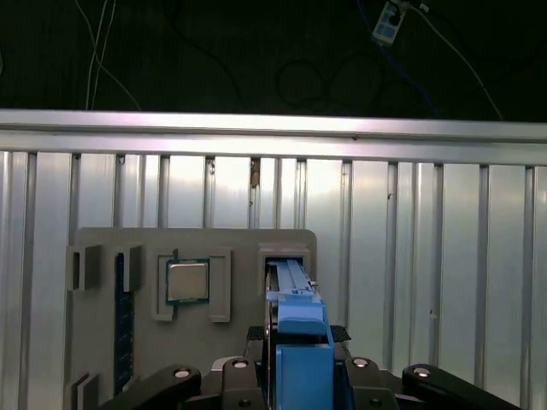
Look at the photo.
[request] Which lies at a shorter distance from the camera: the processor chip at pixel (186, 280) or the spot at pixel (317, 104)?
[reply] The processor chip at pixel (186, 280).
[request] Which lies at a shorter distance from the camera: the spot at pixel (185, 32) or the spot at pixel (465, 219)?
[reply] The spot at pixel (465, 219).
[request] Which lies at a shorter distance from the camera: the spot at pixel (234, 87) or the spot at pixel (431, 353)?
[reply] The spot at pixel (431, 353).
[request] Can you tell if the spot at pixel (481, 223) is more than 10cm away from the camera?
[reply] Yes.
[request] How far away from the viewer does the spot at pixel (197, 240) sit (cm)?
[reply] 28.5cm.
